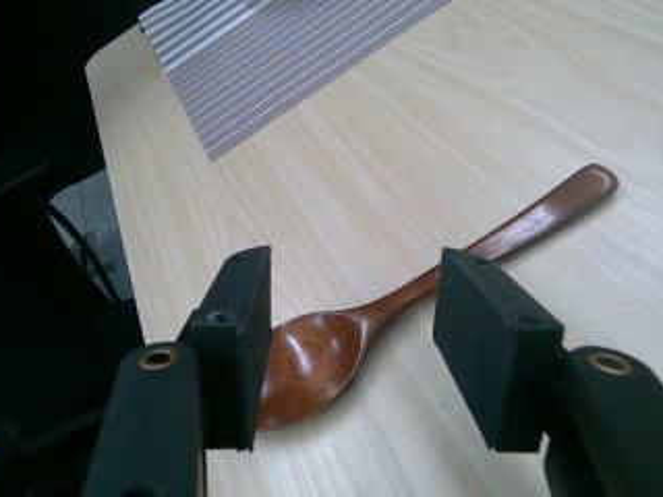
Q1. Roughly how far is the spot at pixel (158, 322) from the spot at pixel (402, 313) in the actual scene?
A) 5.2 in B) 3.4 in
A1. A

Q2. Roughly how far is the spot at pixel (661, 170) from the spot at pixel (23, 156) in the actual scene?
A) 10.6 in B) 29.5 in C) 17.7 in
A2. C

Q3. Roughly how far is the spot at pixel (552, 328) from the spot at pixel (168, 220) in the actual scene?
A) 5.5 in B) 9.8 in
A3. B

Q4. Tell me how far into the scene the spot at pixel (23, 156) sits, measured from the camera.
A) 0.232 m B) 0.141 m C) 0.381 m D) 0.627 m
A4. C

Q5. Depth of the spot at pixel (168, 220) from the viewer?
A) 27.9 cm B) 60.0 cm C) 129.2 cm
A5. A

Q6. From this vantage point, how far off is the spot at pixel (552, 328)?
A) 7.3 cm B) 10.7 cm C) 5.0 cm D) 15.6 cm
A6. A

